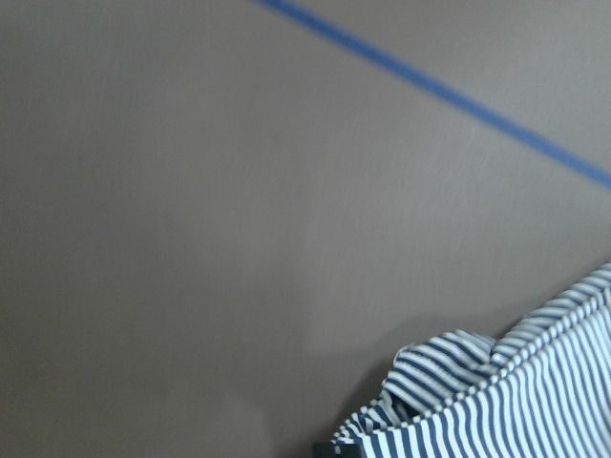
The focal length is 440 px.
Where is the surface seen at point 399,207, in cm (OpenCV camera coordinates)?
(5.7, -1.5, 27.1)

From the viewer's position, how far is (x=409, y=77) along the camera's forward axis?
0.934 ft

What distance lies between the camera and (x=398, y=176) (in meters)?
0.273

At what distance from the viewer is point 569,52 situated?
0.315 m

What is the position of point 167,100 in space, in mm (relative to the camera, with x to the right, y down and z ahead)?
(-77, -73, 247)

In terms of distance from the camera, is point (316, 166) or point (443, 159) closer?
point (316, 166)

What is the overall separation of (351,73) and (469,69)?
83 millimetres

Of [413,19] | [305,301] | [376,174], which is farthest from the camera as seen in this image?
[413,19]

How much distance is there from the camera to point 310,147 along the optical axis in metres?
0.262

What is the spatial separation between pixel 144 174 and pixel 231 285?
0.250 feet

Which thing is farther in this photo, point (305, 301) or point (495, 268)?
point (495, 268)

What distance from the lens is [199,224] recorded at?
240mm

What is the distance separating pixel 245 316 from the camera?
24.0 centimetres

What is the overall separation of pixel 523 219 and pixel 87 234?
0.261m

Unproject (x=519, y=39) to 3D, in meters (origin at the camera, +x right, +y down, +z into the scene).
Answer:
(0.149, -0.134, 0.308)

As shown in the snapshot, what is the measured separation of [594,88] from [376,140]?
17.3 centimetres

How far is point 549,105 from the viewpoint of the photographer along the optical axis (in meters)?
0.304

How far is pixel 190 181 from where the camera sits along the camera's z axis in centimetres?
24.3

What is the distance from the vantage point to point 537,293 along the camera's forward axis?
0.933 feet

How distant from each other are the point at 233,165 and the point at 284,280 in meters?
0.070

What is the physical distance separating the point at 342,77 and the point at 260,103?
0.181ft

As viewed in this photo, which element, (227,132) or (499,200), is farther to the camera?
(499,200)

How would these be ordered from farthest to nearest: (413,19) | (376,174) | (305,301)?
(413,19) → (376,174) → (305,301)
